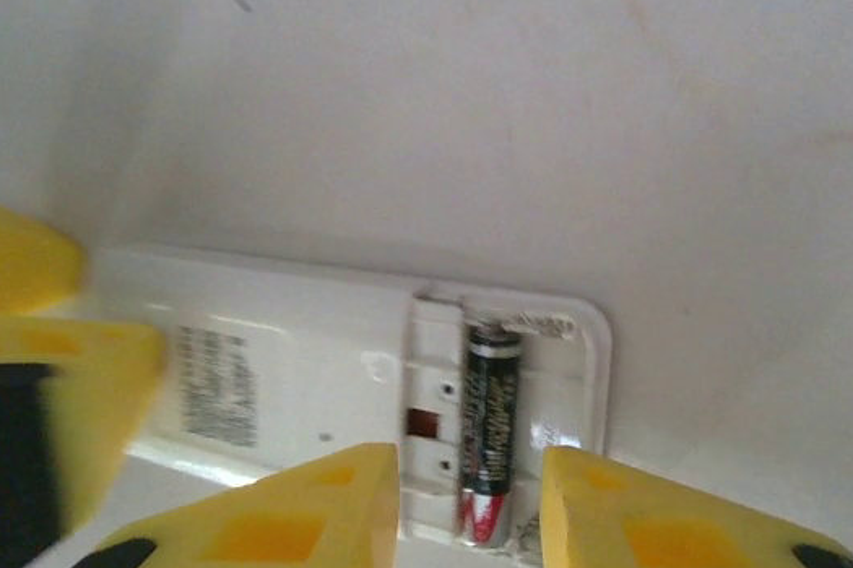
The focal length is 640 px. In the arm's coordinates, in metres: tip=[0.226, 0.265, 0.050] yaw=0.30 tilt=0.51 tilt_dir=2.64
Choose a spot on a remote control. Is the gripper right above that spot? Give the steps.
Remote control: at (272, 328)
Where the gripper would land: (524, 411)
Error right in the image ≈ -0.053 m
Error up in the image ≈ 0.012 m
Image right, in the arm's axes = (cos(yaw), sin(yaw)) = (cos(0.30), sin(0.30)) = (0.955, 0.296)
Image up, in the arm's axes = (-sin(yaw), cos(yaw)) = (-0.296, 0.955)
Move = error right × image right + error up × image up = -0.053 × (0.955, 0.296) + 0.012 × (-0.296, 0.955) = (-0.054, -0.004) m
New position = tip + move = (0.226, 0.265) + (-0.054, -0.004) = (0.172, 0.261) m
Length of the move = √((-0.054)² + (-0.004)²) = 0.054 m
Lined up (within 0.02 m)? 0.054 ≥ 0.02, so no
